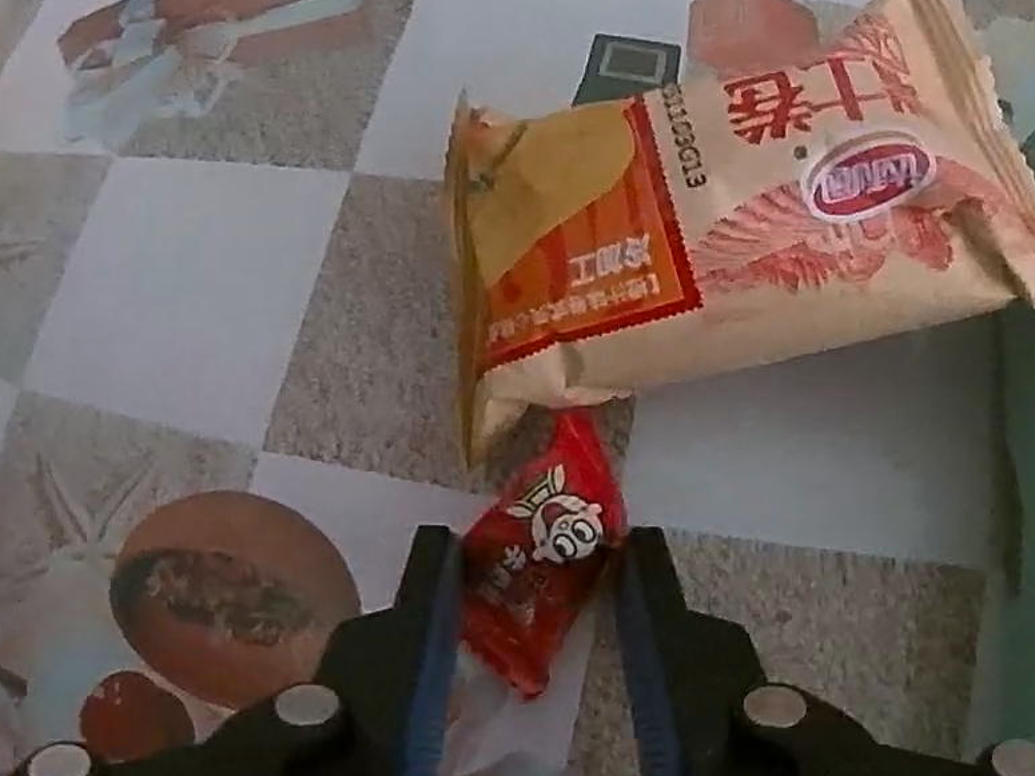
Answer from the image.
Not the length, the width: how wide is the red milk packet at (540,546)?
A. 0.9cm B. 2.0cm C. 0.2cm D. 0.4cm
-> B
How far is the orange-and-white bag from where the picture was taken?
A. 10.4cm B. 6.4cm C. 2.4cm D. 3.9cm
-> A
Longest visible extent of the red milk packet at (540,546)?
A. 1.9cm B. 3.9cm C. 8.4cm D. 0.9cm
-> B
